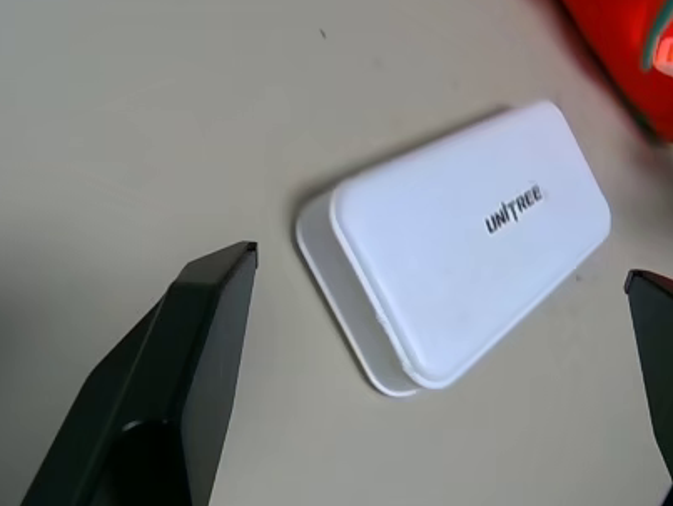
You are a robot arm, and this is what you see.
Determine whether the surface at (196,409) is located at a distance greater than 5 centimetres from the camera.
Yes.

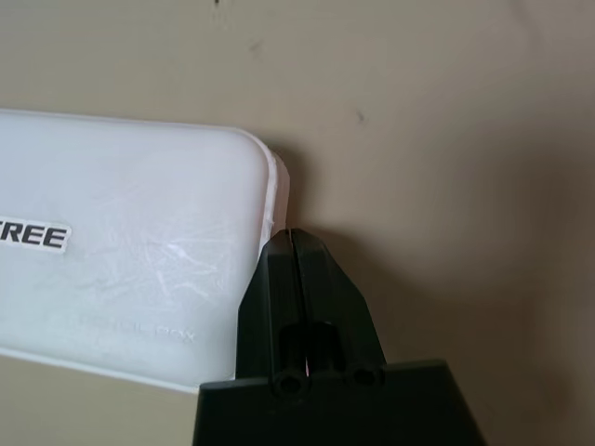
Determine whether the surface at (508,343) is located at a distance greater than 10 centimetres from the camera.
Yes.

